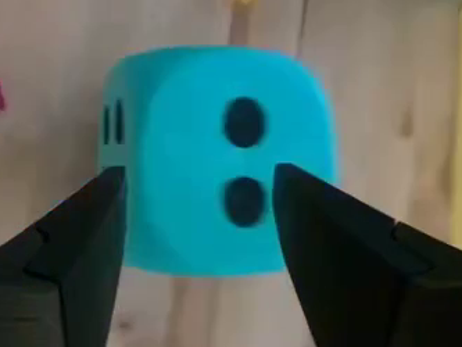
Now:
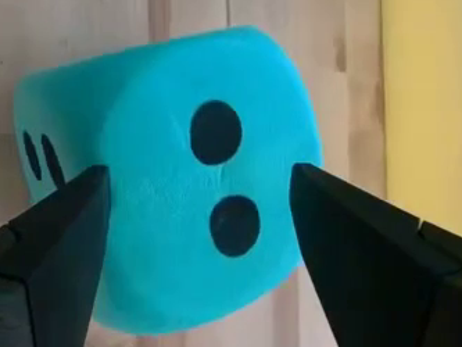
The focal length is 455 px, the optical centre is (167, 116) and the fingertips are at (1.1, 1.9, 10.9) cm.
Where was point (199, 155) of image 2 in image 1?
[225, 136]
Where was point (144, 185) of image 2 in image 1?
[177, 148]
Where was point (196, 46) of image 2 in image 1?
[237, 53]
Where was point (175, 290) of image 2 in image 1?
[191, 244]
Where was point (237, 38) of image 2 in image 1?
[279, 60]
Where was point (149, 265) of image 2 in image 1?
[169, 212]
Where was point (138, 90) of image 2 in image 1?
[187, 77]
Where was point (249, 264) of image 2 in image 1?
[252, 237]
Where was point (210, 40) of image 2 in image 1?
[250, 52]
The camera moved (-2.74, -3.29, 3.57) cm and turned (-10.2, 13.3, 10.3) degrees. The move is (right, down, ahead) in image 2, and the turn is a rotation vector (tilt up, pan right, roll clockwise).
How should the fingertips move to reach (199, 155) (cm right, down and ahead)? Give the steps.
Match in image 1: (225, 136)
Lens distortion: small
Without the rotation = (225, 136) rotated by (10.2, -13.3, -10.3) degrees = (115, 54)
Disparity in y = 54 - 155 = -101 px
Pixels from centre = 54 - 116 = -62 px
Depth = (focal length · move down - pixels from centre · move ahead) / disparity = (455 · (-3.29) - (-62) · 3.57) / (-101) = (-1496.95 - (-221.34)) / (-101) = -1275.61 / (-101) = 12.6 cm
Right of the camera = (x - centre x) · depth / focal length = (199 - 167) · 12.6 / 455 = 0.9 cm
Down from the camera = (y - centre y) · depth / focal length = (155 - 116) · 12.6 / 455 = 1.1 cm
Offset = (right, down, depth) - fingertips = (0.9, 1.1, 12.6) - (1.1, 1.9, 10.9) = (-0.2, -0.8, 1.7) cm
Between the fingers? no
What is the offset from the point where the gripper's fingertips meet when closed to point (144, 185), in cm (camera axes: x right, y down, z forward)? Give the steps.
Match in image 1: (177, 148)
Lens distortion: small
Without the rotation = (177, 148) rotated by (10.2, -13.3, -10.3) degrees = (68, 74)
Disparity in y = 74 - 185 = -111 px
Pixels from centre = 74 - 116 = -42 px
Depth = (focal length · move down - pixels from centre · move ahead) / disparity = (455 · (-3.29) - (-42) · 3.57) / (-111) = (-1496.95 - (-149.94)) / (-111) = -1347.01 / (-111) = 12.1 cm
Right of the camera = (x - centre x) · depth / focal length = (144 - 167) · 12.1 / 455 = -0.6 cm
Down from the camera = (y - centre y) · depth / focal length = (185 - 116) · 12.1 / 455 = 1.8 cm
Offset = (right, down, depth) - fingertips = (-0.6, 1.8, 12.1) - (1.1, 1.9, 10.9) = (-1.7, -0.1, 1.2) cm
Between the fingers? maybe
